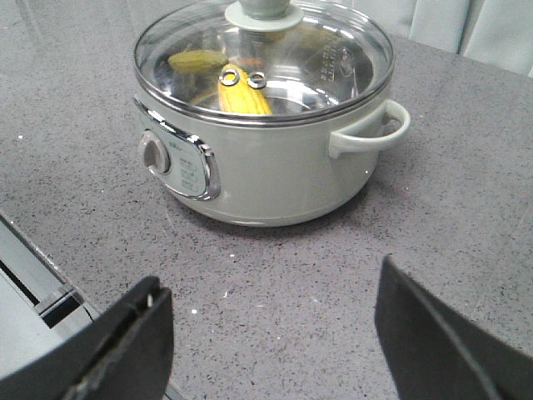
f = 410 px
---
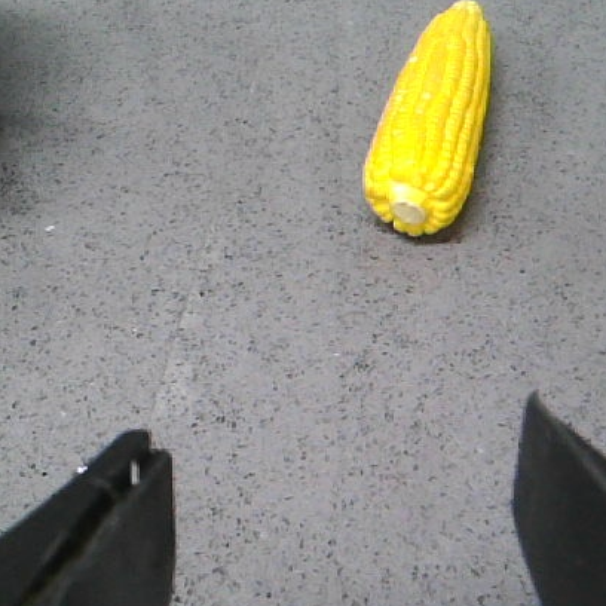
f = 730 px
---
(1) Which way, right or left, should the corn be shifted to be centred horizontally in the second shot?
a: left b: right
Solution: a
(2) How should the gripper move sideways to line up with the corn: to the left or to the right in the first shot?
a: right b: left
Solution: b
